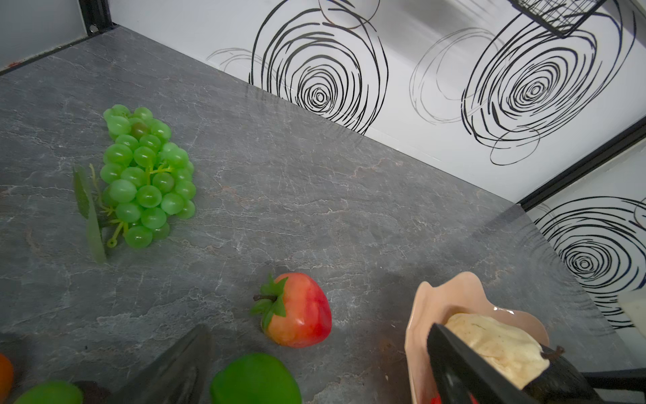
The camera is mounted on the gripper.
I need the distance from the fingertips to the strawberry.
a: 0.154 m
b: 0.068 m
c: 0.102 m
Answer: c
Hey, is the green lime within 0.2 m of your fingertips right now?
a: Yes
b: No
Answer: a
